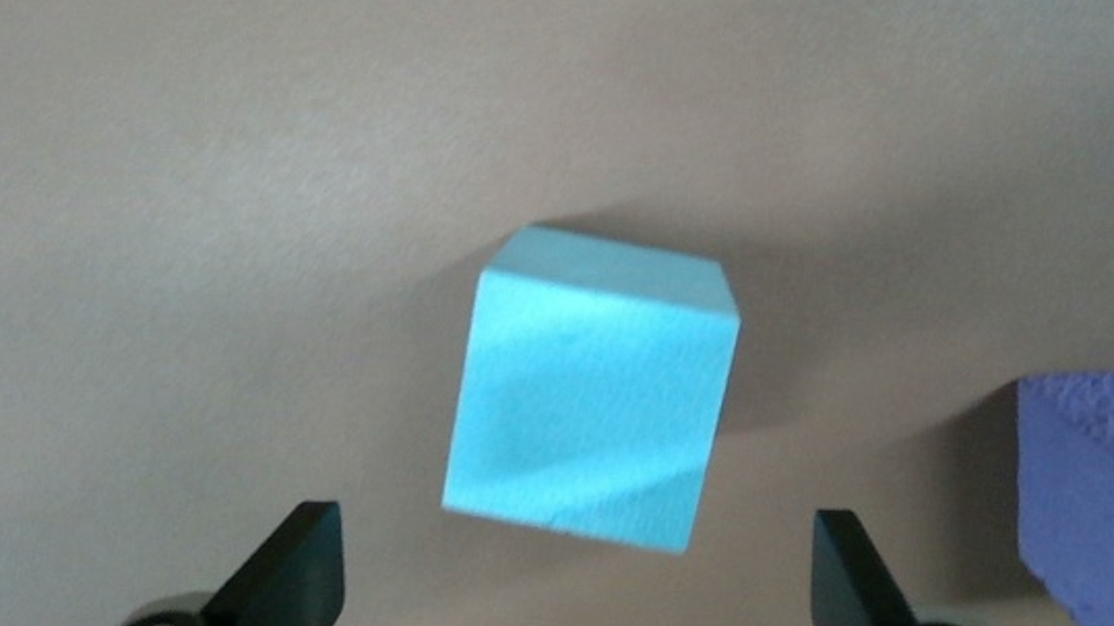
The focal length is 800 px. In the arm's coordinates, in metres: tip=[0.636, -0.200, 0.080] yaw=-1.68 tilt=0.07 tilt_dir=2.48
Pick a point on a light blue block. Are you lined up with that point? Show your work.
Light blue block: at (592, 387)
Spot straight below the gripper: (588, 499)
Offset right in the image ~ 0.002 m
Offset up in the image ~ 0.027 m
Image right, in the arm's axes = (cos(yaw), sin(yaw)) = (cos(-1.68), sin(-1.68)) = (-0.109, -0.994)
Image up, in the arm's axes = (-sin(yaw), cos(yaw)) = (0.994, -0.109)
Move = offset right * image right + offset up * image up = 0.002 * (-0.109, -0.994) + 0.027 * (0.994, -0.109) = (0.027, -0.005) m
New position = tip + move = (0.636, -0.200) + (0.027, -0.005) = (0.663, -0.205) m
Distance to move = sqrt(0.027**2 + (-0.005)**2) = 0.027 m
Lined up (within 0.02 m)? 0.027 >= 0.02, so no
